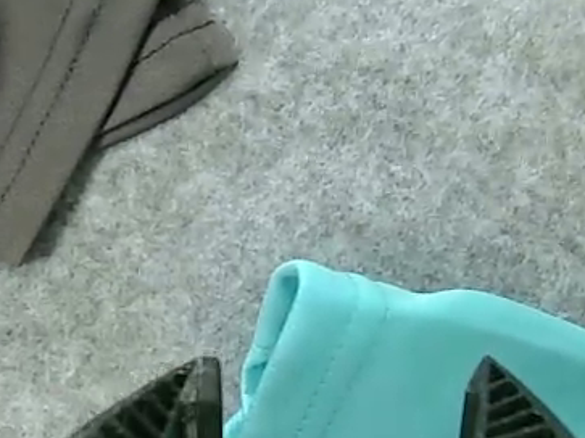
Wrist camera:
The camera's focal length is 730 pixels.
Estimate how far from the lens the spot at pixel (24, 139) is. I need it in metres. Number only. -> 0.174
What's the distance to the spot at pixel (539, 108) from the camera position, in metres? Number only. -> 0.199
What's the depth to the spot at pixel (78, 413), in metres? Number only. -> 0.184
Estimate the camera's range to the spot at pixel (440, 99). I need it in metres. Number only. -> 0.195
Can you tell how far the spot at pixel (92, 208) is from the camera, in metres? Number only. -> 0.185
distance from camera to the spot at pixel (123, 329), in metres? Number only. -> 0.186
